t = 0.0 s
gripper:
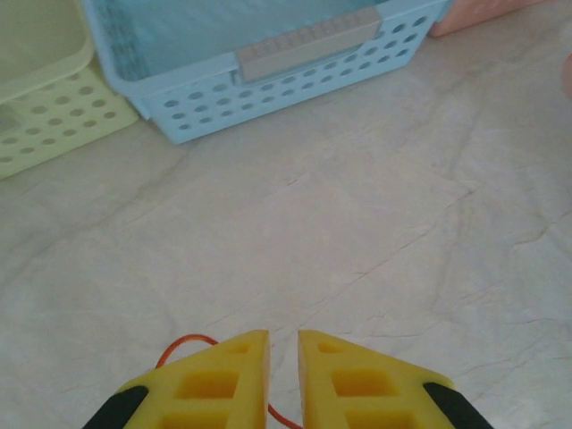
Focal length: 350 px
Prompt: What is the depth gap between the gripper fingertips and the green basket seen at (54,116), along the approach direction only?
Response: About 15.0 centimetres.

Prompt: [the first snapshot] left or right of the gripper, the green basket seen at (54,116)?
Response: Left.

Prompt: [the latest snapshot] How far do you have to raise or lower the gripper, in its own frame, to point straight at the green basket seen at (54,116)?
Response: 3.4 centimetres up.

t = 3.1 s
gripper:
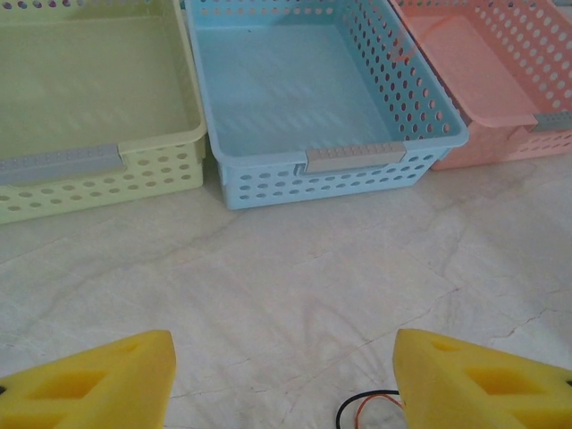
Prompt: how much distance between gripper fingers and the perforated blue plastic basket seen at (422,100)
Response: About 30.8 centimetres.

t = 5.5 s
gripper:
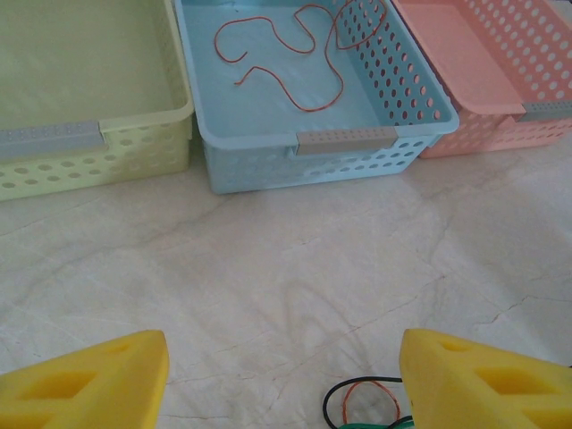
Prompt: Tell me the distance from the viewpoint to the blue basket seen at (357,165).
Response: About 31.3 centimetres.

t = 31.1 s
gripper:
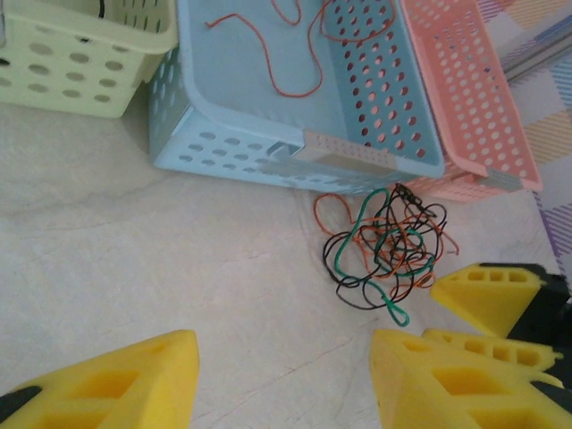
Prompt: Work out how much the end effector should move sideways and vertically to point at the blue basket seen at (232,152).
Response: 2.8 centimetres to the left / 1.6 centimetres up.

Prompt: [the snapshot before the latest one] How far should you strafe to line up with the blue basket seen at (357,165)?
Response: 6.8 centimetres to the right.

